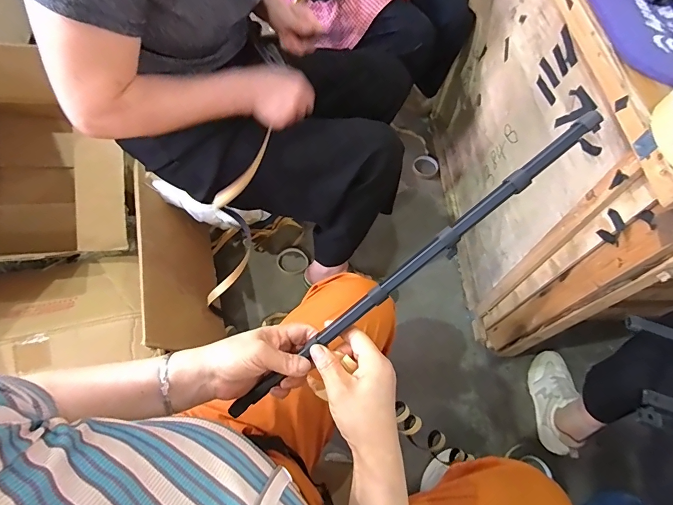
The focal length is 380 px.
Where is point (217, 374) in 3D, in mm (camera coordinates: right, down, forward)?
(-114, 117, 366)

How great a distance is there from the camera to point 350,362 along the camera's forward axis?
1.239ft

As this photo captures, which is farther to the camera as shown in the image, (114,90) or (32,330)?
(32,330)

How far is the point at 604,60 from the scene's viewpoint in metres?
0.53

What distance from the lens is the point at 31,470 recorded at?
19.2 centimetres

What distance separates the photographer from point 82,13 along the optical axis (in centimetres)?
40.4

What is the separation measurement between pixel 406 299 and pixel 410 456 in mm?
390

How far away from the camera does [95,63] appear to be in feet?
1.44

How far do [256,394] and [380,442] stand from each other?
0.14 m

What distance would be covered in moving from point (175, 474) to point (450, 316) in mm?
865

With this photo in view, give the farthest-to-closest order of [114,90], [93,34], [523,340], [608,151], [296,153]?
1. [523,340]
2. [296,153]
3. [608,151]
4. [114,90]
5. [93,34]

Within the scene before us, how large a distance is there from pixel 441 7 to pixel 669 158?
0.72 meters

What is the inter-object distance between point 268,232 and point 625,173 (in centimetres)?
81.8

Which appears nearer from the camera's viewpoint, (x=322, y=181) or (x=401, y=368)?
(x=322, y=181)

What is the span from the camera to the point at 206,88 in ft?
1.73

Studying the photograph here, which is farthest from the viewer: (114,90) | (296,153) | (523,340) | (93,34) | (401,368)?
(401,368)

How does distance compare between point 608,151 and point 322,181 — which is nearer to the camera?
point 608,151

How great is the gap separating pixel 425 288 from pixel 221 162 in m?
0.65

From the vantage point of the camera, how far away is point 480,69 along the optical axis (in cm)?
96.7

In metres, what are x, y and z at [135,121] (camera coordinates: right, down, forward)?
(-0.264, -0.173, 0.502)

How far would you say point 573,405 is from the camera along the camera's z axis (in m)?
0.81

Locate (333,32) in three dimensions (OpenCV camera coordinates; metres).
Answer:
(-0.007, -0.545, 0.946)

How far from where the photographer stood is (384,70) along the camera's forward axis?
0.78 meters
